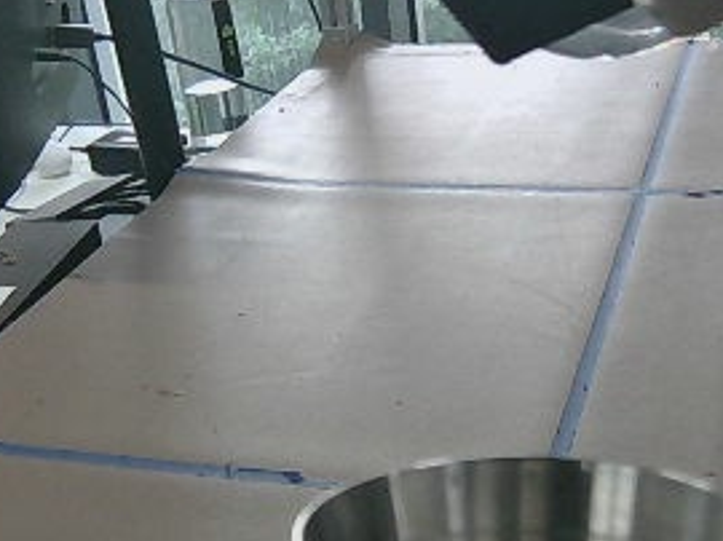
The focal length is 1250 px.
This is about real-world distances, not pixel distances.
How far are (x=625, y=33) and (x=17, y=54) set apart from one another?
0.87 m

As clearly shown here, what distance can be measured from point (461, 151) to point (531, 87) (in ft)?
0.58

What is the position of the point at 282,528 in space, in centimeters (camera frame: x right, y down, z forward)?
(-4.0, 13.0, 62.7)

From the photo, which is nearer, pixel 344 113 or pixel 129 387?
pixel 129 387

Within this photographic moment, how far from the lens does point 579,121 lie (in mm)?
1116

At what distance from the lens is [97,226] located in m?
1.11

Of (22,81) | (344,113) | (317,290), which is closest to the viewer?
(317,290)

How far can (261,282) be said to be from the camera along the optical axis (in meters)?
0.89

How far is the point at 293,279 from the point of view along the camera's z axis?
2.903 feet

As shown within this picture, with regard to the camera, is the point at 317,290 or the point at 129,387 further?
the point at 317,290

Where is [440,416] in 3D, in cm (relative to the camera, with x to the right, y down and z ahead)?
(4.5, 8.3, 70.4)

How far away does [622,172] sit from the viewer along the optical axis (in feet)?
3.26

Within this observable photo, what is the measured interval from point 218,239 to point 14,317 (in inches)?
6.55

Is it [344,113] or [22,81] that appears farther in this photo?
[344,113]

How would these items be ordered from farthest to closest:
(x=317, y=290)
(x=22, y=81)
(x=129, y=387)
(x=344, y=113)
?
(x=344, y=113)
(x=22, y=81)
(x=317, y=290)
(x=129, y=387)

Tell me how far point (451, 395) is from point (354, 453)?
3.02 inches

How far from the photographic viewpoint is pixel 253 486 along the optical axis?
0.66 meters

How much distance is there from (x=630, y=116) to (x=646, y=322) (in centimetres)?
38.4

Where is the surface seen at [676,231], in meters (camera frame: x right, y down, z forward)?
(0.226, -0.028, 0.885)

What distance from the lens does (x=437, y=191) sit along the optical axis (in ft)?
3.29

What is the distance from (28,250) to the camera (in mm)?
1078

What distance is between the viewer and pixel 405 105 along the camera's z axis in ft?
3.96

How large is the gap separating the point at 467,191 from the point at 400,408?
0.32m
